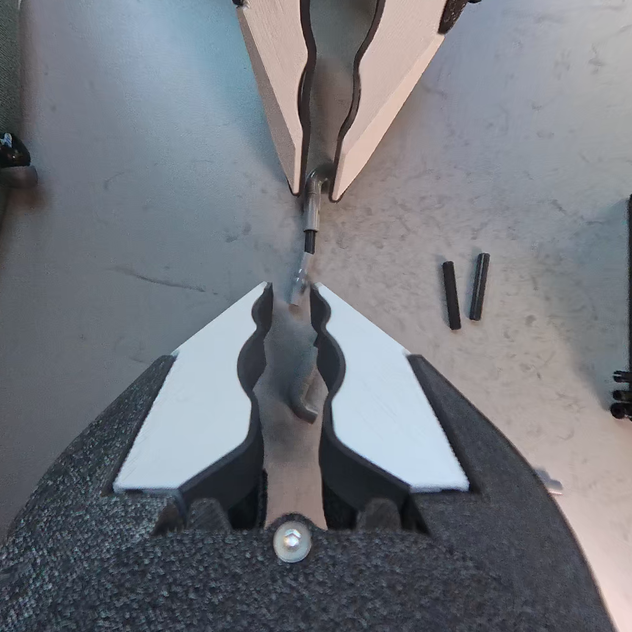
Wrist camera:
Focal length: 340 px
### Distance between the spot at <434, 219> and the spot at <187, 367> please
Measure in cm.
13.2

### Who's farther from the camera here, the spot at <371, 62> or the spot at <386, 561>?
spot at <371, 62>

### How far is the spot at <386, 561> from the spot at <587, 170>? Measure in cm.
20.0

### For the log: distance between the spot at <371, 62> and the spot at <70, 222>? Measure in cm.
14.3

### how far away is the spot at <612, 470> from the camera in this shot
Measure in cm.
16.5

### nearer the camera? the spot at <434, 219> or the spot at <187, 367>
spot at <187, 367>

